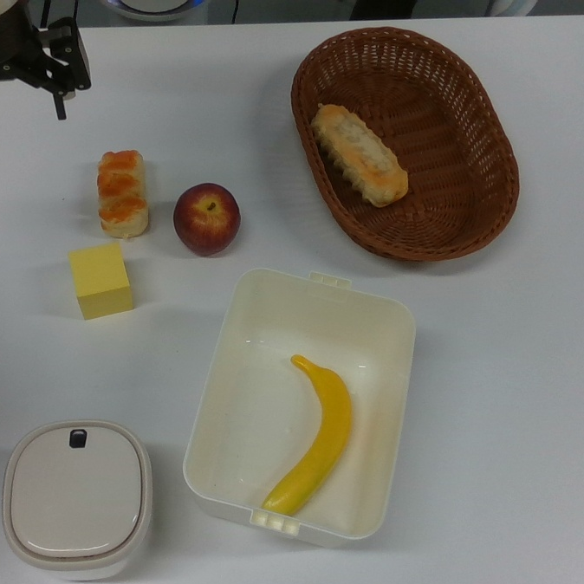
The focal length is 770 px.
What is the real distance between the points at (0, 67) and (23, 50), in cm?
2.2
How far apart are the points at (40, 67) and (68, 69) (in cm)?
2.5
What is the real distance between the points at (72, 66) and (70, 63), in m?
0.003
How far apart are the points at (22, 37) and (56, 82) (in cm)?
7.1
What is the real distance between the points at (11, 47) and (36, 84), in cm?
6.5
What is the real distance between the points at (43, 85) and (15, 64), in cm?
3.3
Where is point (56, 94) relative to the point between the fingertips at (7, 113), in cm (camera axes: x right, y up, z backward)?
5.1, 0.7, 3.5
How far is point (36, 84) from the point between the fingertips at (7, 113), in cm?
7.2
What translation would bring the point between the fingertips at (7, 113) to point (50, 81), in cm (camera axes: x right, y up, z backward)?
5.0, 1.3, 5.2
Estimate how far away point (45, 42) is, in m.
0.600
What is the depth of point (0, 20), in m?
0.534
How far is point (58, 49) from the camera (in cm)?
60.9
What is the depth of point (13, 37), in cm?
55.8
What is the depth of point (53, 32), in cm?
59.9
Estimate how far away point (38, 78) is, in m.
0.620
